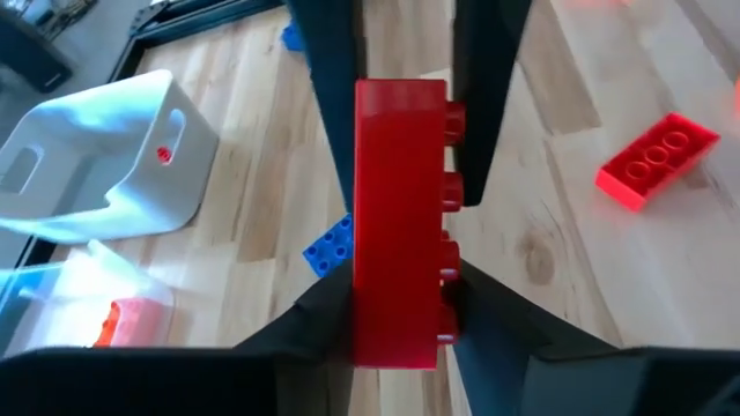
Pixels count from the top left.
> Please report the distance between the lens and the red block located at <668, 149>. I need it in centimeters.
23.3 centimeters
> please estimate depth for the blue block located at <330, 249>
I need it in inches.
10.8 inches
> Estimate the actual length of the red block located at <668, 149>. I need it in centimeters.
6.7 centimeters
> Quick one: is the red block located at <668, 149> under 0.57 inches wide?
No
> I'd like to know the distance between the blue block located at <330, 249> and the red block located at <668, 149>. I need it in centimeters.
23.1 centimeters
